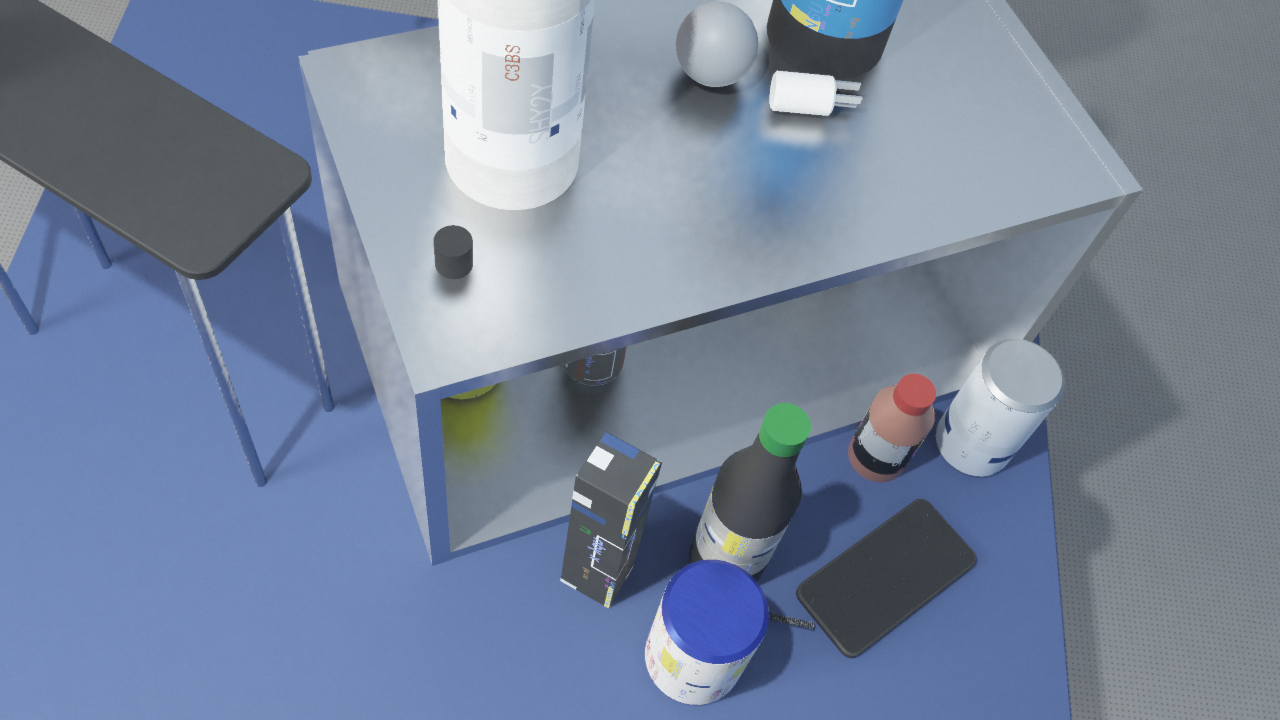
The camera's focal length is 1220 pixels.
Which sits in front relative to the camera, the can near (705, 631) or the bottle near (893, 428)?
[A] the can
[B] the bottle
Answer: A
How far away from the viewer does the phone near (885, 577) sit?
[A] 365.7 cm
[B] 96.6 cm
[C] 187.9 cm
[D] 711.8 cm
Answer: B
From the camera's point of view, how much farther is point (887, 396) than point (705, 58)?
[A] 7.6 cm
[B] 24.5 cm
[C] 4.2 cm
[D] 13.6 cm
Answer: D
Camera-to-point (726, 516) range?
[A] 159.0 cm
[B] 299.0 cm
[C] 562.4 cm
[D] 84.5 cm
Answer: D
Depth estimate for point (843, 370), please.
[A] 228.5 cm
[B] 48.5 cm
[C] 105.3 cm
[D] 22.4 cm
Answer: C
In terms of distance from the camera, by what margin does point (879, 341) exceed point (378, 645)?
[A] 7.2 cm
[B] 11.1 cm
[C] 17.0 cm
[D] 26.0 cm
Answer: C
Tell me the distance between the can near (705, 631) and the bottle near (893, 428).
[A] 40.4 cm
[B] 23.8 cm
[C] 14.0 cm
[D] 68.7 cm
Answer: B
Let me know the depth of point (1052, 333).
[A] 293.7 cm
[B] 130.2 cm
[C] 195.6 cm
Answer: C
